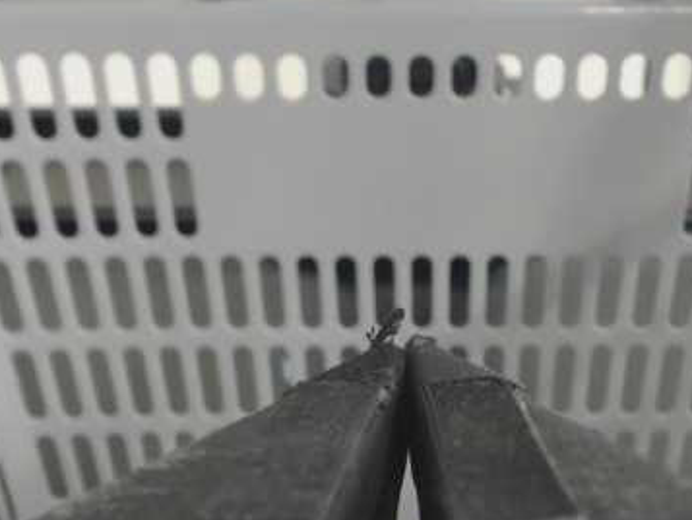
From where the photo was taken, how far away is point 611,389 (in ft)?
1.73

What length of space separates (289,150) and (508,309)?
0.383ft

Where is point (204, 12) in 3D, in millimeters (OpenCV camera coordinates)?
(-46, -80, 408)

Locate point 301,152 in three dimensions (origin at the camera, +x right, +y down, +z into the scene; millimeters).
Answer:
(-16, -39, 451)

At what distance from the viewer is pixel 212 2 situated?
1.333 ft

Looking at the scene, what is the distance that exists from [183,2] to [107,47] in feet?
0.10

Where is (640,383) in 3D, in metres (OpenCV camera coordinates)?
(0.130, 0.054, 0.535)

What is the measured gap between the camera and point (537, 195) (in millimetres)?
466

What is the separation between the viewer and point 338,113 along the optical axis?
442 millimetres

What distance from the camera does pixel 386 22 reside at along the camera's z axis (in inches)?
15.95

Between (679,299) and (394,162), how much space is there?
145 mm

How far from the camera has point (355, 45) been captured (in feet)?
1.36

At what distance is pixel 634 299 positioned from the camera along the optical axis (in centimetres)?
50.4

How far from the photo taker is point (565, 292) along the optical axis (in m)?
0.50

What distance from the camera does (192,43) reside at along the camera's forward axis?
415 millimetres
